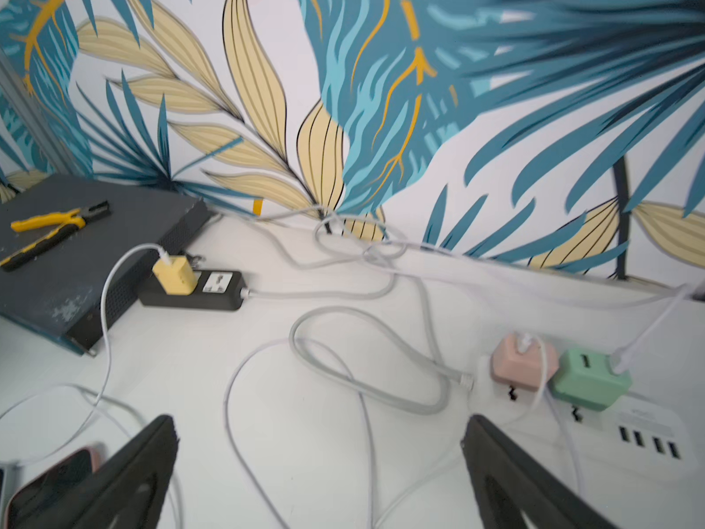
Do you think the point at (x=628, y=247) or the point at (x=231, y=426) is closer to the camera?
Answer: point at (x=231, y=426)
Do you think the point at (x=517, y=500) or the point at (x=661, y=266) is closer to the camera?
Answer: point at (x=517, y=500)
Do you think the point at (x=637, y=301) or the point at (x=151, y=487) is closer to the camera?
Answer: point at (x=151, y=487)
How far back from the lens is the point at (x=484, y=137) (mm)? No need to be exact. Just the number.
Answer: 405
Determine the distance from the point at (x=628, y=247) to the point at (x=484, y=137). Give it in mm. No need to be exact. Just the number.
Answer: 242
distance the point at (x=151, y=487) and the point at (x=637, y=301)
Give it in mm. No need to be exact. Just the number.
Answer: 545
